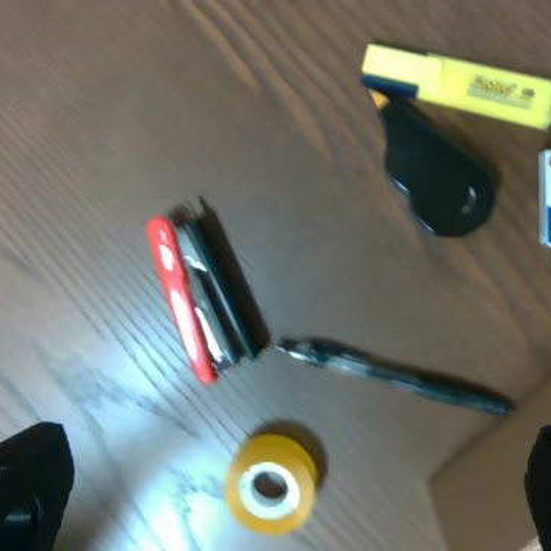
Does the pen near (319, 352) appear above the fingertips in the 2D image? Yes.
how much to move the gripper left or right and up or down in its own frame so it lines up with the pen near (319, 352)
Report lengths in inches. Shift 0.6in right and 4.0in down.
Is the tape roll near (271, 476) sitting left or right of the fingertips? Hmm, left.
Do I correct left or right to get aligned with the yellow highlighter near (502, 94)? Right.
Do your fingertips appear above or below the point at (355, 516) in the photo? In the photo, the fingertips are above the point at (355, 516).
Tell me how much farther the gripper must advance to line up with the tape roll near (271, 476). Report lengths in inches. The tape roll near (271, 476): 6.2in.
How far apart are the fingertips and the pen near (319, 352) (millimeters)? The pen near (319, 352) is 208mm away.
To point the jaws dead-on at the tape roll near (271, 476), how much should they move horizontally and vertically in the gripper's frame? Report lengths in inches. The gripper should go 0.6in left and 7.1in down.
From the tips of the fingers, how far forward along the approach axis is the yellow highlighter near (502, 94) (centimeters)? Approximately 21.5cm.
